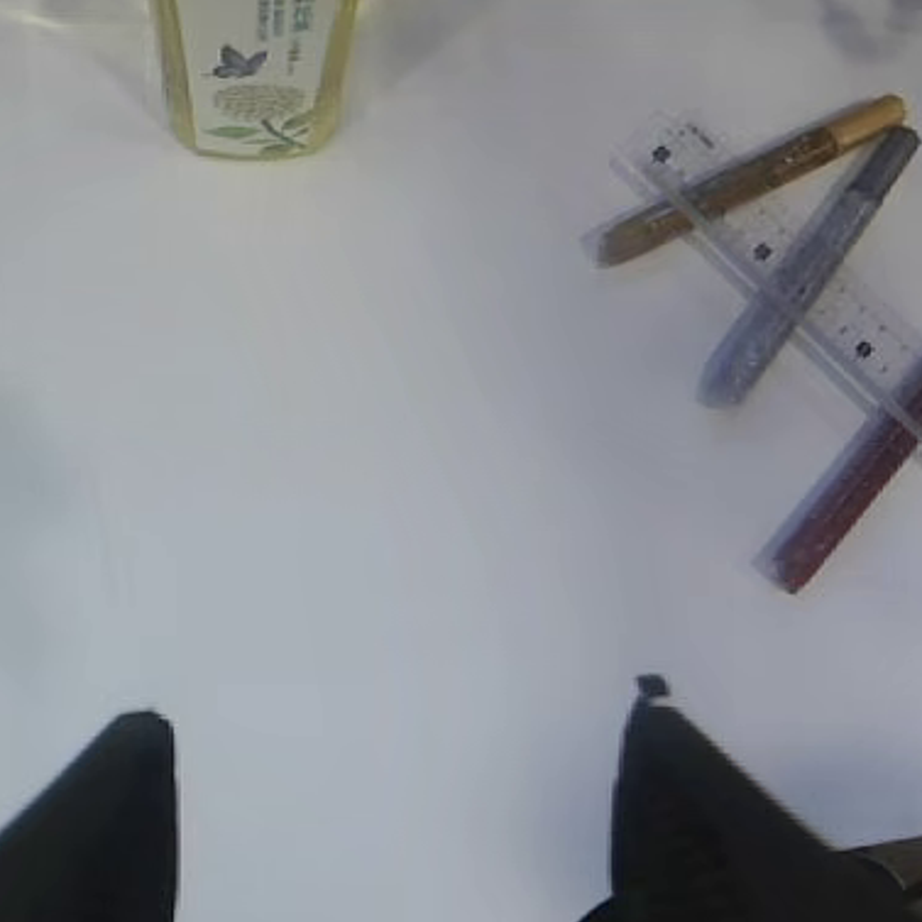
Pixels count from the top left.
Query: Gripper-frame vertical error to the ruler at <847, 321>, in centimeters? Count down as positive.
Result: 3.3
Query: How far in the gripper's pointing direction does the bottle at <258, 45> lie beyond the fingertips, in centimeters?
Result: 26.5
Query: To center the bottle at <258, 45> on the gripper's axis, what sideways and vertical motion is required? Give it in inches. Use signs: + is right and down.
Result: (-1.5, -2.5)
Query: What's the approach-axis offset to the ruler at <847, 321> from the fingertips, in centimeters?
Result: 33.7
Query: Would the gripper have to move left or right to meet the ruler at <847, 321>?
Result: right
